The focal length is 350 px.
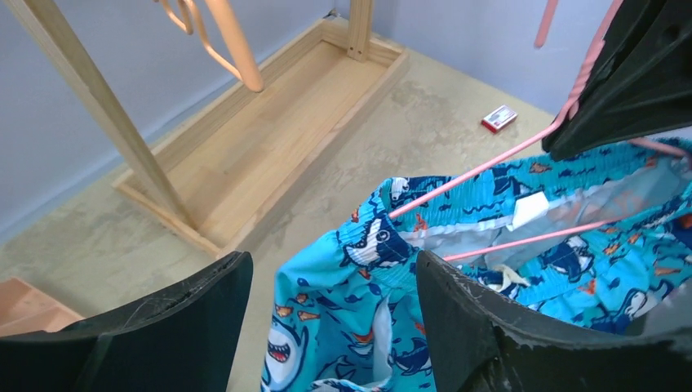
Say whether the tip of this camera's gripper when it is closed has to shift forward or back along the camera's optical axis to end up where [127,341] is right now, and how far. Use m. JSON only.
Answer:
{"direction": "back", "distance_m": 0.083}

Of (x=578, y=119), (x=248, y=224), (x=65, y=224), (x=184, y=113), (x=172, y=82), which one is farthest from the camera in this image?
(x=184, y=113)

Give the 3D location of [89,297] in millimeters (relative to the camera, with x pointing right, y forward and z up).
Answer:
(-370, 490, -139)

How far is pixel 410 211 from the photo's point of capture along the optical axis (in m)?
0.274

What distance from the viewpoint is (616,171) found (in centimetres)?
27.8

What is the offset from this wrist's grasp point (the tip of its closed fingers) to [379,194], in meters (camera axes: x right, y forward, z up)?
(0.027, 0.089, 0.028)

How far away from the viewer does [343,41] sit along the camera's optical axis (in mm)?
801

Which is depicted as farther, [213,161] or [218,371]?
[213,161]

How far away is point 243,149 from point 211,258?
0.214 m

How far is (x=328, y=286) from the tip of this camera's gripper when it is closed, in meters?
0.117

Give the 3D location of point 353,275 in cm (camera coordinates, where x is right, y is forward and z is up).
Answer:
(0.2, 25.7, -5.6)

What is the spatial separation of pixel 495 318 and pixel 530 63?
2.649 ft

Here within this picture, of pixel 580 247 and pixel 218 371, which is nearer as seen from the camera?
pixel 218 371

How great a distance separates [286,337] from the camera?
273 mm

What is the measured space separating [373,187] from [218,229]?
0.264m

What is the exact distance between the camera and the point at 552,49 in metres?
0.691

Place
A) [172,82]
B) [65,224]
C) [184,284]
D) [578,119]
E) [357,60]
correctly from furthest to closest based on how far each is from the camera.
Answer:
[357,60] > [172,82] > [65,224] > [578,119] > [184,284]

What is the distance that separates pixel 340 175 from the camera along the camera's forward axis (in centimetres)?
62.3

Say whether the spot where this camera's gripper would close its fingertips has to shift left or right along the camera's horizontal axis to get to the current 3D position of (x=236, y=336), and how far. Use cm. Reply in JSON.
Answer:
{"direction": "left", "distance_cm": 3.4}

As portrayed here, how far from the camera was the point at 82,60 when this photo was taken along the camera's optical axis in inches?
11.12

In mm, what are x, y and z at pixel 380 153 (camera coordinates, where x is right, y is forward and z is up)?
(55, 654, 84)

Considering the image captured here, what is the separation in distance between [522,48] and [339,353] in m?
0.712

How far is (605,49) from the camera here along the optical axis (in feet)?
0.642

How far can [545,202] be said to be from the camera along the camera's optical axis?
0.963 ft

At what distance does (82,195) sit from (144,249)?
0.166 meters

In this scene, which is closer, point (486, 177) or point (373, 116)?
point (486, 177)

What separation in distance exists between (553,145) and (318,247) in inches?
6.50
